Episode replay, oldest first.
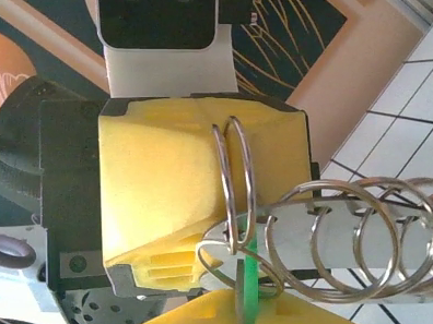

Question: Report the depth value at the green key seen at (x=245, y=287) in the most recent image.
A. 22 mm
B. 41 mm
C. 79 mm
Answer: C.

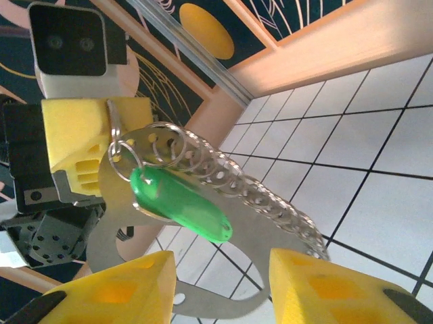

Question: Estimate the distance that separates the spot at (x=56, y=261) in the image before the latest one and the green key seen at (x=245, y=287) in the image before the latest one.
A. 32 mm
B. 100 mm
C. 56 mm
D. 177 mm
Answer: B.

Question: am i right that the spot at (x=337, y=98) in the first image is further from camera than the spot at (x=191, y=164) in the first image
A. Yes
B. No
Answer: A.

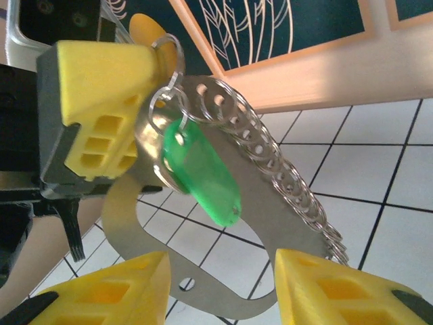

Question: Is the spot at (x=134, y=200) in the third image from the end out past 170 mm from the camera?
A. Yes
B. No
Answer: B.

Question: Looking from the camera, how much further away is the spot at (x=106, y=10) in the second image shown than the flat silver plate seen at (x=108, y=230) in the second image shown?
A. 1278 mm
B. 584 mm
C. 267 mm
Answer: B.

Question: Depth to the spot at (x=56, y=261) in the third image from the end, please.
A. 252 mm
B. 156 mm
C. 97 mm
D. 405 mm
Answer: B.

